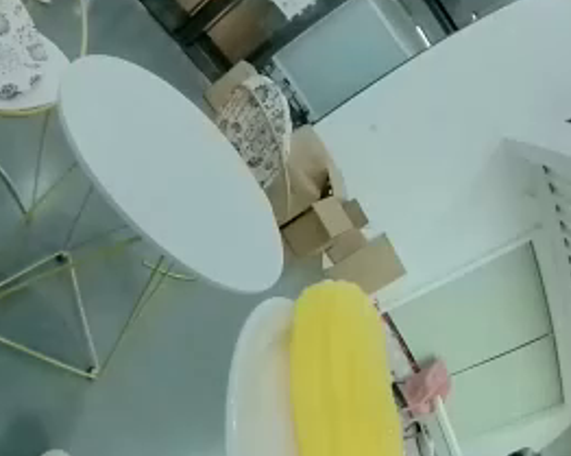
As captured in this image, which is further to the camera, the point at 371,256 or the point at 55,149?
the point at 371,256

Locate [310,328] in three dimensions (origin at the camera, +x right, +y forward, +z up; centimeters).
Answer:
(1.2, 13.9, -4.3)

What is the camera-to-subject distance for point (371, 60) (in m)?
3.519

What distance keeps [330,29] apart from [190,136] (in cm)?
349.8

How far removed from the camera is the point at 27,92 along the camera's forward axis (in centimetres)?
56.6

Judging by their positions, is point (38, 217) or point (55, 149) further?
point (55, 149)

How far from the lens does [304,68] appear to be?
3617 millimetres

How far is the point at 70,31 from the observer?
2016 mm

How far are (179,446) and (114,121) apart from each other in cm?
96.8

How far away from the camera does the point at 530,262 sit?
12.511 feet

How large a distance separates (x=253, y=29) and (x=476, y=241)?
339.8 cm

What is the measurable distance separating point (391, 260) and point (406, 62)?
209.3 centimetres

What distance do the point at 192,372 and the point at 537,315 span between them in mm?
4870

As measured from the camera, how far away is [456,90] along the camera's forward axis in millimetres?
3300

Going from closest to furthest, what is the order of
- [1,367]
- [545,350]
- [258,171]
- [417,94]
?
[1,367], [258,171], [417,94], [545,350]

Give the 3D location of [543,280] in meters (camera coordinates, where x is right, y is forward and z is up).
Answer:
(3.370, 3.816, -0.492)

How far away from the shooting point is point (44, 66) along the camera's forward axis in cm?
65.1

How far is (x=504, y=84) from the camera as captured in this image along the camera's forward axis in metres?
3.205

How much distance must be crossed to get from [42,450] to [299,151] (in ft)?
8.983

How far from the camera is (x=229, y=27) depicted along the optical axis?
355.2 cm

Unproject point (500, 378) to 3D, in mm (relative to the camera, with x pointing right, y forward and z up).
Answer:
(3366, 4327, -2086)

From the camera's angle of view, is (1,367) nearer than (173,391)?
Yes

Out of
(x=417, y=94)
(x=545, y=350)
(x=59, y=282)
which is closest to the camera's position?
(x=59, y=282)
